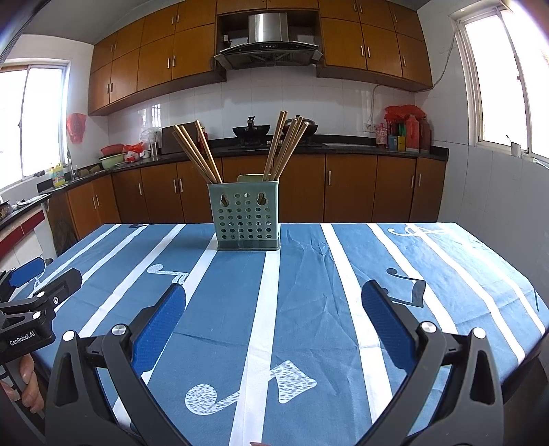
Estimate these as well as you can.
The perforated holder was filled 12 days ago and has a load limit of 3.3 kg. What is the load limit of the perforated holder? 3.3 kg
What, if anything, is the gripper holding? The gripper is not holding anything.
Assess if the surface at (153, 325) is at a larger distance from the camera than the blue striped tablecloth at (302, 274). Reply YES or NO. NO
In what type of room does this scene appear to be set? A kitchen
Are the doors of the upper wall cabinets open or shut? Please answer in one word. Shut
